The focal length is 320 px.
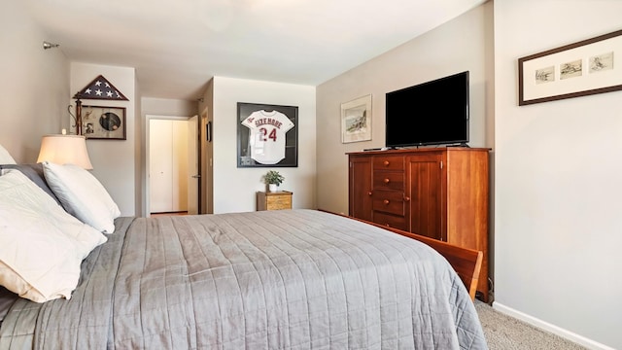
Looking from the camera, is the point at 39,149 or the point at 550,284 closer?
the point at 550,284

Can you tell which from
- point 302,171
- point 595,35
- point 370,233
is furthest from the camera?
point 302,171

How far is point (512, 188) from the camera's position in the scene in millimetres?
2365

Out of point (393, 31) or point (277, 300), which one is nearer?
point (277, 300)

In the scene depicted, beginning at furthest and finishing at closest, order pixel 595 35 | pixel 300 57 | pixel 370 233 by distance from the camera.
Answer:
pixel 300 57, pixel 595 35, pixel 370 233

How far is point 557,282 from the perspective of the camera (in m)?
2.11

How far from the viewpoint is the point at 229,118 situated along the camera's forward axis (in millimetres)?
4875

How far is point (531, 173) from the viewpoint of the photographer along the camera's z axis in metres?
2.25

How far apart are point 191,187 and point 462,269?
591 cm

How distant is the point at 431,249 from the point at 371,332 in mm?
456

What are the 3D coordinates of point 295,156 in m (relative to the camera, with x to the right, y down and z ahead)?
(-0.25, -0.31, 5.33)

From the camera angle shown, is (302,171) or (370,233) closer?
(370,233)

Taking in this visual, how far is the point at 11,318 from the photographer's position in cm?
80

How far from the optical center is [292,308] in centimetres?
103

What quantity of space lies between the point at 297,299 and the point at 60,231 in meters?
0.79

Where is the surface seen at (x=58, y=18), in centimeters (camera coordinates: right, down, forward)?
(-224, -138, 285)

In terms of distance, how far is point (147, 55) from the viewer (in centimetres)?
381

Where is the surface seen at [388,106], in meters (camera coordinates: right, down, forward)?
(0.79, -0.70, 3.27)

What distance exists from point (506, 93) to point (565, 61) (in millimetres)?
393

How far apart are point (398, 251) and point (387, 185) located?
1.61 meters

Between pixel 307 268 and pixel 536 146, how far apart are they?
1973 mm

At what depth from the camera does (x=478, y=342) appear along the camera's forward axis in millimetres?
1243

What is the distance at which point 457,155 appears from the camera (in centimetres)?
236
